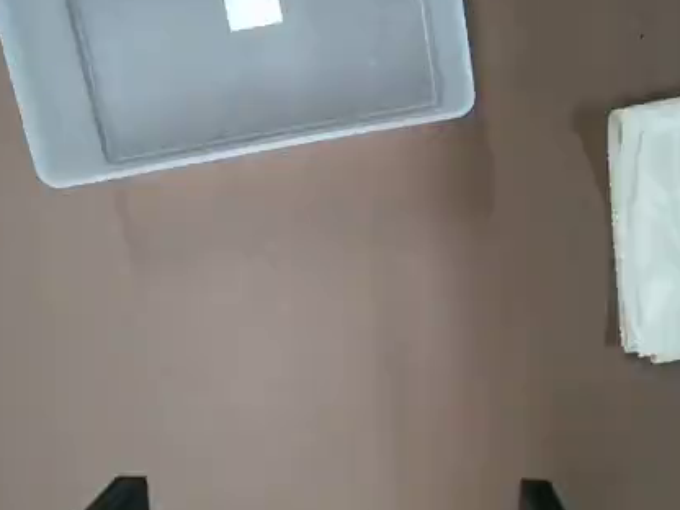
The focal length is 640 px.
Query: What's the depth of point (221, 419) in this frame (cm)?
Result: 60.7 cm, roughly.
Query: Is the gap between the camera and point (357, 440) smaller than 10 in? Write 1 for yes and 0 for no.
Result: 0
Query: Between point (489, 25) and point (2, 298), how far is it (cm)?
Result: Approximately 49.9 cm.
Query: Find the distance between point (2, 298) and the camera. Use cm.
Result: Estimated at 59.5 cm.
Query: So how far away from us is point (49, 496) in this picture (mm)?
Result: Maybe 627 mm.
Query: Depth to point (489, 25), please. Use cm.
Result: About 54.0 cm from the camera.
